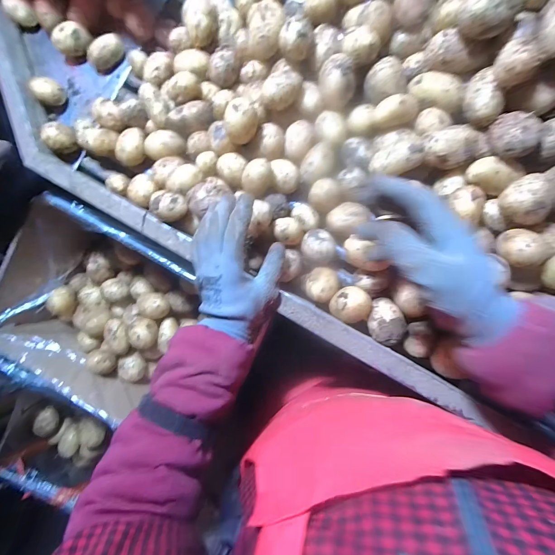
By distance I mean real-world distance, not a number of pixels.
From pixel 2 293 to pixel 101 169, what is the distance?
0.840ft

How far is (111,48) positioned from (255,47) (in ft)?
0.786

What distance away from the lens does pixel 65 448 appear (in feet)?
2.065

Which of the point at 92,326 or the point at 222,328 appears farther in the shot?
the point at 92,326

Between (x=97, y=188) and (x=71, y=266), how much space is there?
19.7 cm

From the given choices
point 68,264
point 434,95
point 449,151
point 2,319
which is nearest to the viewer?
point 449,151

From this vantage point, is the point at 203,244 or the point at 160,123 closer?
the point at 203,244

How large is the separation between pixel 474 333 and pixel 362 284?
0.144m

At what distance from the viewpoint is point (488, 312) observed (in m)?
0.238

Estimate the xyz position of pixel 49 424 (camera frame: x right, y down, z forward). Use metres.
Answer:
(-0.498, 0.320, 0.641)

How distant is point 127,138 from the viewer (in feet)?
1.413

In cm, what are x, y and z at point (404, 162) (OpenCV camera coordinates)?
(14.8, -13.5, 34.4)

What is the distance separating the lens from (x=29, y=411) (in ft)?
2.042

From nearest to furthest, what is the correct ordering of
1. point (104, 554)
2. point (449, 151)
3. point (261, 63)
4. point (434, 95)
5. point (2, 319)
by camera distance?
point (104, 554), point (449, 151), point (434, 95), point (261, 63), point (2, 319)

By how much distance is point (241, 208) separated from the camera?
0.316 m

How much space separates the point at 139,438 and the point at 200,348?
100 millimetres

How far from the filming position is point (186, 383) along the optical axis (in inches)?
11.83

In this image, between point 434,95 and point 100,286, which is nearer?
point 434,95

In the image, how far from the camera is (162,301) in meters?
0.525

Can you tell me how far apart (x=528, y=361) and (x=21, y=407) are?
810 mm

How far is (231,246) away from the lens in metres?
0.318

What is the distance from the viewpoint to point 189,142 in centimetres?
41.9

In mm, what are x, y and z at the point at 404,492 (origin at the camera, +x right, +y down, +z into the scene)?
(66, 113, 154)
